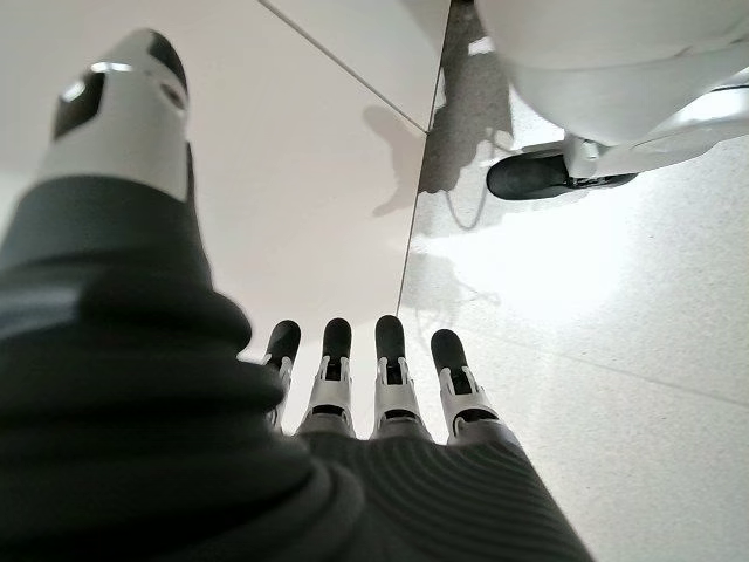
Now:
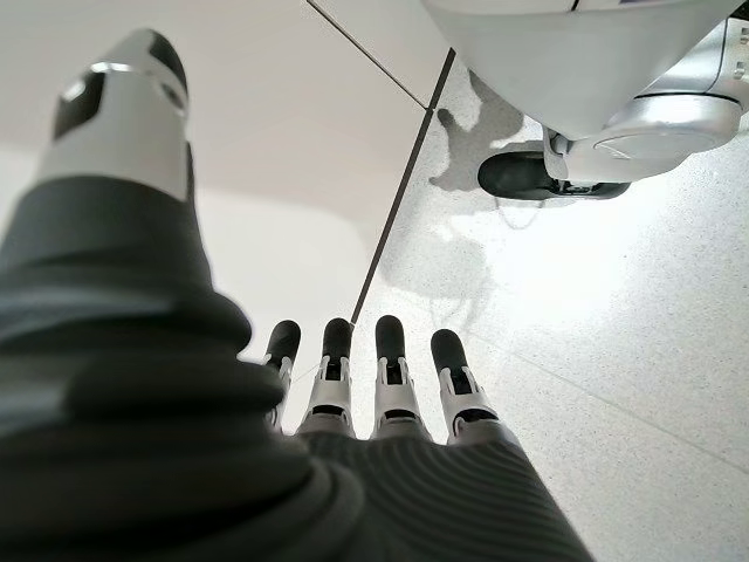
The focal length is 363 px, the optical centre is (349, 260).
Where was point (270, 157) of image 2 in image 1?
[310, 210]
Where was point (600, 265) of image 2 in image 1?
[630, 249]
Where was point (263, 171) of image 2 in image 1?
[306, 225]
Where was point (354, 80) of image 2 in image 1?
[368, 119]
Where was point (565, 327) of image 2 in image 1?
[609, 317]
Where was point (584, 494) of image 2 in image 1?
[667, 485]
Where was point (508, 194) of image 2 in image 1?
[518, 196]
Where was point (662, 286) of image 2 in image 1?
[696, 258]
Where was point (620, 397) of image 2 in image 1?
[681, 377]
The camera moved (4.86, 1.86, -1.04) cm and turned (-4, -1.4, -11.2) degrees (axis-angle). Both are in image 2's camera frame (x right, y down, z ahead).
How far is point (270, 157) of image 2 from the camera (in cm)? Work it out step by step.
Match in image 1: (310, 210)
Lens distortion: small
With the camera's turn undone = (310, 210) rotated by (4, 1.4, 11.2) degrees = (331, 178)
Shift in x = 331 - 270 = 61 px
Pixels from centre = 331 - 349 = -18 px
Depth = (focal length * move right - pixels from centre * move ahead) / shift = (363 * 4.86 - (-18) * (-1.04)) / 61 = (1764.18 - 18.72) / 61 = 1745.46 / 61 = 28.6 cm
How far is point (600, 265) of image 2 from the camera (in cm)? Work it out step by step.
Match in image 1: (630, 249)
Lens distortion: too large to triangulate
Depth by eye: about 50.6 cm
